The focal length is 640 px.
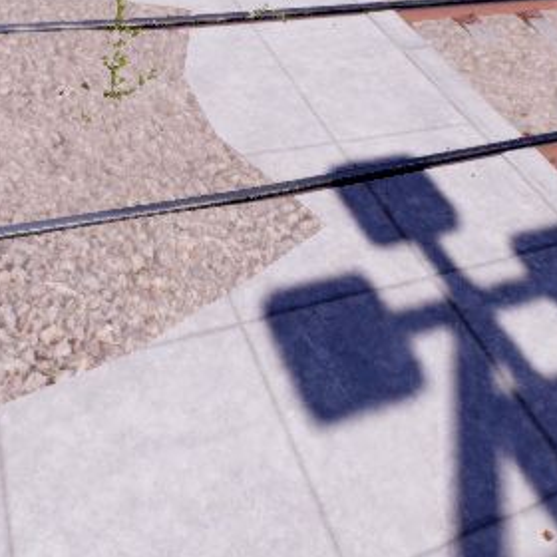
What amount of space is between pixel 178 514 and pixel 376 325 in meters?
1.45

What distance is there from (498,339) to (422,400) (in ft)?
2.21

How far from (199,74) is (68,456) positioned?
304 cm

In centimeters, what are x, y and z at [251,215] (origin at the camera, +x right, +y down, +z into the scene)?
(-18, -41, 397)

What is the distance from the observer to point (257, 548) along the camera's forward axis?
290cm

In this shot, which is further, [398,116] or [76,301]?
[398,116]

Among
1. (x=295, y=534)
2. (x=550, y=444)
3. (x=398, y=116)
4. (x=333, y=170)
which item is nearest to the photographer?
(x=295, y=534)

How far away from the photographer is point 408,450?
330 cm

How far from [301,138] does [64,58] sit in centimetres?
190

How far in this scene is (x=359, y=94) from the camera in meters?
5.06

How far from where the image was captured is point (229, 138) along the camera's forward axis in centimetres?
441

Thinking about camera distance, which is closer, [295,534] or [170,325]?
[295,534]

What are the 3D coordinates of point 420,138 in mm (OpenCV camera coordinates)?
(1079, -1102, 4853)

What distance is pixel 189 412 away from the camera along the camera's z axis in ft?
10.4

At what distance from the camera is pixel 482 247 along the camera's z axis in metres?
4.25

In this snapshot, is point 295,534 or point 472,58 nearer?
point 295,534

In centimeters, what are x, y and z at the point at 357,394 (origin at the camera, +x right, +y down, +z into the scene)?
(38, 54, 342)

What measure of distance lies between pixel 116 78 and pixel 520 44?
4.28 meters

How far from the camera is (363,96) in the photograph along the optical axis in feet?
16.6

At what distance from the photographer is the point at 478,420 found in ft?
11.4

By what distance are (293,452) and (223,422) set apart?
344mm

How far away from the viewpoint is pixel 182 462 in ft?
9.91

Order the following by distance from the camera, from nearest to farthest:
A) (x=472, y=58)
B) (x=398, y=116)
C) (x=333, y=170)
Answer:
1. (x=333, y=170)
2. (x=398, y=116)
3. (x=472, y=58)
